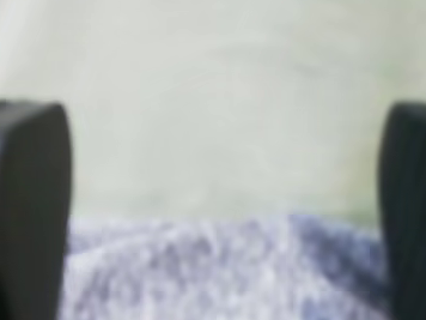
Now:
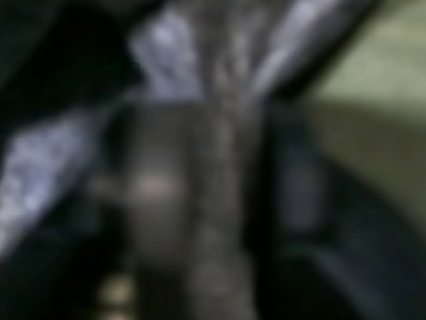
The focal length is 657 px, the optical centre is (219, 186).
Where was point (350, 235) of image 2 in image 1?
on the gripper
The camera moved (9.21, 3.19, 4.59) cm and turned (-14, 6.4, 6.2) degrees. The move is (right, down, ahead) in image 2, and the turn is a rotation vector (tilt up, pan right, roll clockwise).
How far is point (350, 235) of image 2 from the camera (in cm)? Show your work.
Same point in image 1: it moves with the camera, so can't triangulate
Estimated depth: about 7.9 cm
